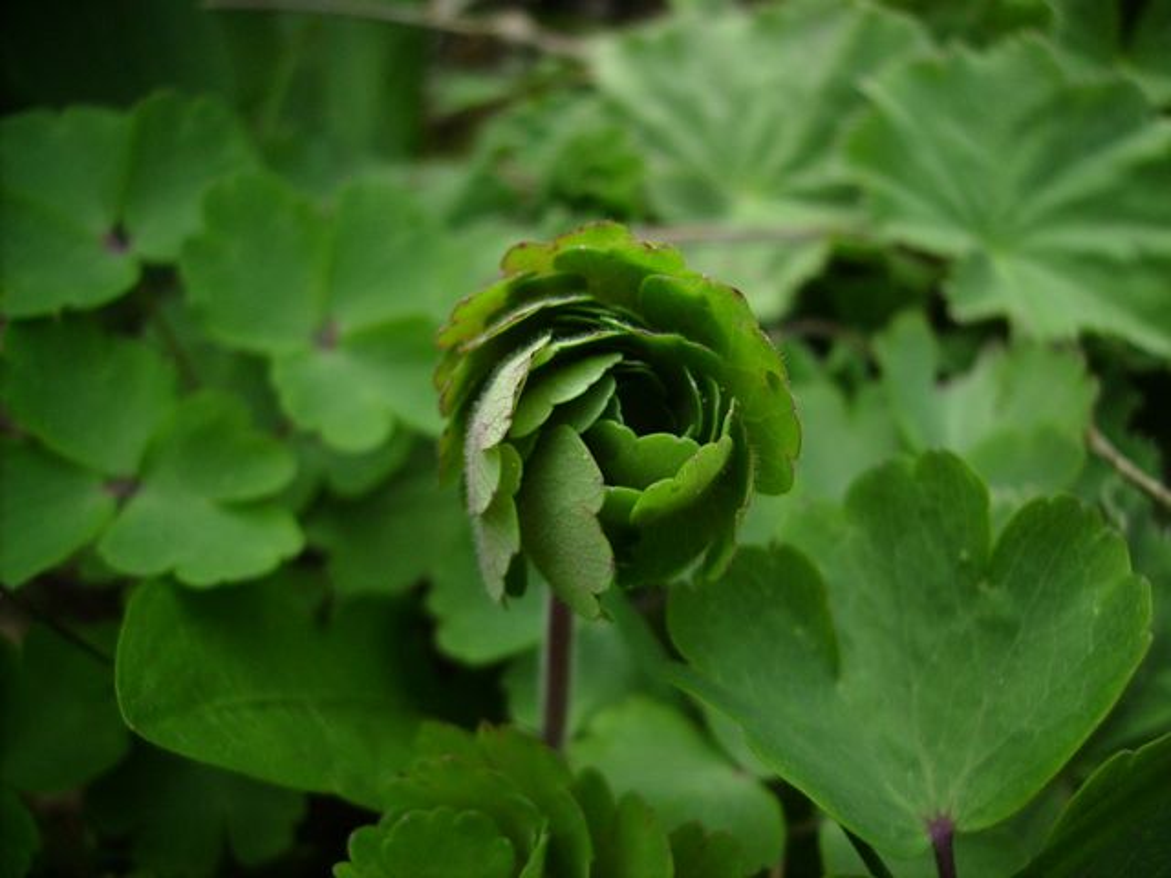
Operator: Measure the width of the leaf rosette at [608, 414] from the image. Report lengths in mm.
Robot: 32
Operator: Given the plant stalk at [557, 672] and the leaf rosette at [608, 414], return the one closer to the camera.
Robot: leaf rosette
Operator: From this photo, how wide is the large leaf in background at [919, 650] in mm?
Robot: 45
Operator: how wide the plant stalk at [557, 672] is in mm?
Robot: 3
